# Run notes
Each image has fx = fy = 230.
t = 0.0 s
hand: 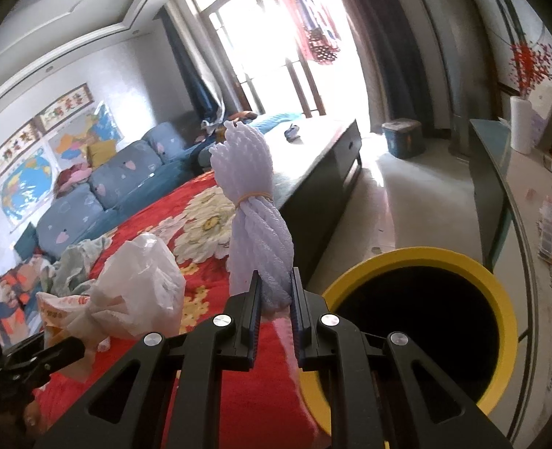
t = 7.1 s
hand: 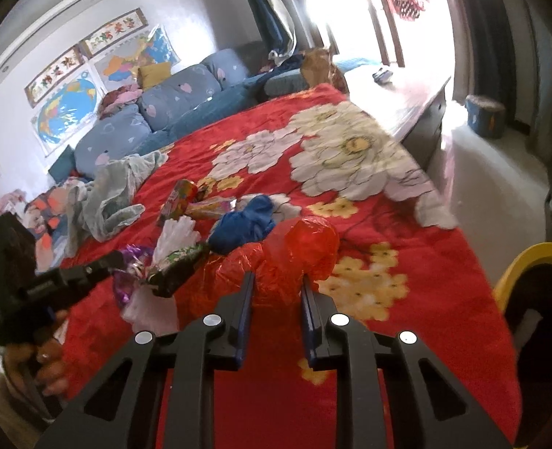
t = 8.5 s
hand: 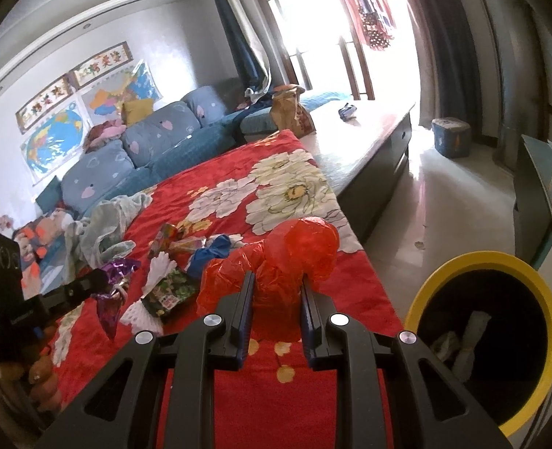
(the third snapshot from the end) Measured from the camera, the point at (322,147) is 40.1 in away.
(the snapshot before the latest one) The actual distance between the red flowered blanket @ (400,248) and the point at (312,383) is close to 4.7 in.
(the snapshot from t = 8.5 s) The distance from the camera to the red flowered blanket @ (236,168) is 22.8 in.
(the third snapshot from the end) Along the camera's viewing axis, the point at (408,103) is 55.2 in out.
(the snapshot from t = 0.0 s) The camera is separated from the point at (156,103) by 107.1 in.
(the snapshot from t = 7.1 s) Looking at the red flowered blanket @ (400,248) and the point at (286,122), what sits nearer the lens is the red flowered blanket @ (400,248).
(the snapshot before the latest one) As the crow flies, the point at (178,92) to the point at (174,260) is 105.1 in.
